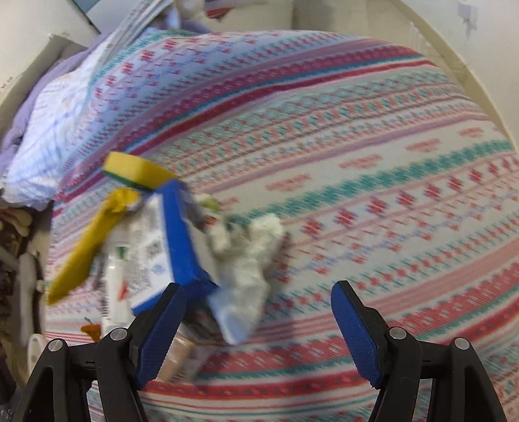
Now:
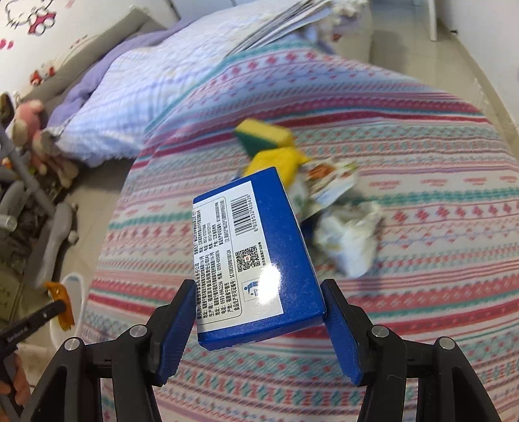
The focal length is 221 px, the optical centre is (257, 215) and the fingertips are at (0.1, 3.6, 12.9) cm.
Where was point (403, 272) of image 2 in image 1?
[323, 309]
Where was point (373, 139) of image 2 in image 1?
[271, 123]
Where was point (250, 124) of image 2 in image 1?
[112, 158]
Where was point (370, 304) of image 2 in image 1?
[285, 357]
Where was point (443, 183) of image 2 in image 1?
[375, 161]
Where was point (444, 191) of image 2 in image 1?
[378, 172]
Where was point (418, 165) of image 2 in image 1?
[334, 143]
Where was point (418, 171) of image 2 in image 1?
[336, 152]
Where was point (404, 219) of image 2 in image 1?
[319, 229]
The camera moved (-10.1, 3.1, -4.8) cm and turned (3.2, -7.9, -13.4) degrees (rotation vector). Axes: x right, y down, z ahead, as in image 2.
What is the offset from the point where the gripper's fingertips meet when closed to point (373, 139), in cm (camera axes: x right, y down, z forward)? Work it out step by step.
Same point in image 1: (271, 123)
Lens distortion: too large to triangulate
Estimated depth ≈ 27.1 cm
Right of the camera ≈ 16.6 cm
Down from the camera ≈ -10.7 cm
From the fingertips = (right, down, depth) - fingertips = (16.6, -10.7, 27.1) - (0.1, 3.6, 12.9) = (16.5, -14.3, 14.2) cm
Would the fingertips close on that exact spot? no
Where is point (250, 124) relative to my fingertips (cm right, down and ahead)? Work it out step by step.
Same point in image 1: (112, 158)
Lens distortion: too large to triangulate
Estimated depth ≈ 28.3 cm
Right of the camera ≈ -1.0 cm
Down from the camera ≈ -12.4 cm
From the fingertips = (right, down, depth) - fingertips = (-1.0, -12.4, 28.3) - (0.1, 3.6, 12.9) = (-1.1, -16.0, 15.4) cm
Would the fingertips close on that exact spot? no
